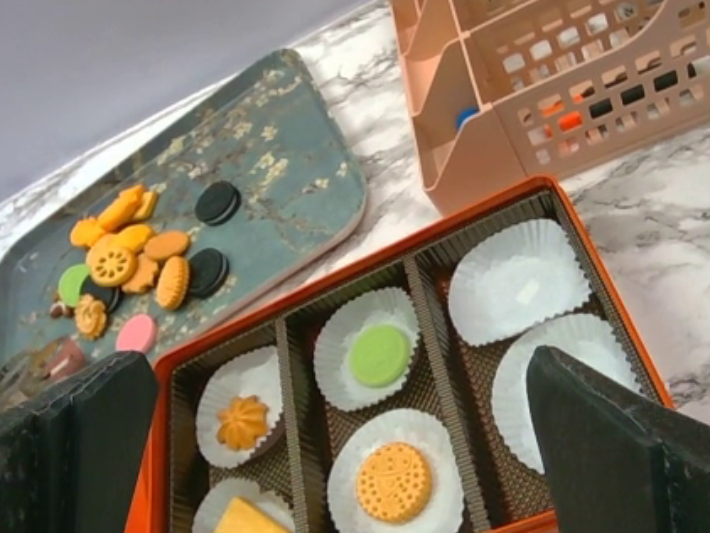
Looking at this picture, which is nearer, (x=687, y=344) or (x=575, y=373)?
(x=575, y=373)

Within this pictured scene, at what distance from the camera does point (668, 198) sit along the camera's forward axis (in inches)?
16.67

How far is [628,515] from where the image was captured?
92 millimetres

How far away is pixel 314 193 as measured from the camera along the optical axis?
59.3cm

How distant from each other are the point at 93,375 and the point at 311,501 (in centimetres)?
29.6

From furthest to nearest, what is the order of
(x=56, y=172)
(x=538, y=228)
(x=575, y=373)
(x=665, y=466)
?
(x=56, y=172) > (x=538, y=228) > (x=575, y=373) > (x=665, y=466)

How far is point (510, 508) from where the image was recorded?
1.188 feet

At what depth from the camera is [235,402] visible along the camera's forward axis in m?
0.496

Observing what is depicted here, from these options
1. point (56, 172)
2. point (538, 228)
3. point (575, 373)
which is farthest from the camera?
point (56, 172)

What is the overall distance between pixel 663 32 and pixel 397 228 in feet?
0.762

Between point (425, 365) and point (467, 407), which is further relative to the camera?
point (425, 365)

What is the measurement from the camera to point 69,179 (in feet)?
2.820

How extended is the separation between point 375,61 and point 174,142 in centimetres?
25.5

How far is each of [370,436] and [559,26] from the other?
31.4 cm

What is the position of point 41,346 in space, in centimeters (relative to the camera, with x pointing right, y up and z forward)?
(-32.5, -8.3, 68.1)

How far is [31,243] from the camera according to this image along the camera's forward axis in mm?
797

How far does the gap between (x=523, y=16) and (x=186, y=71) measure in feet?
1.512

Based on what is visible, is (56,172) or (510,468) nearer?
(510,468)

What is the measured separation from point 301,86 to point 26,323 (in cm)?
39.4

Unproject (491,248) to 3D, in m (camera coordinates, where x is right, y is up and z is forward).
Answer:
(0.091, 0.012, 0.443)

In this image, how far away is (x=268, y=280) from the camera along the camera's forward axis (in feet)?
1.817

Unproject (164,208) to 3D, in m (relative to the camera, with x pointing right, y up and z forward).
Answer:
(-0.201, 0.061, 0.699)

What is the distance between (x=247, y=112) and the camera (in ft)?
2.365
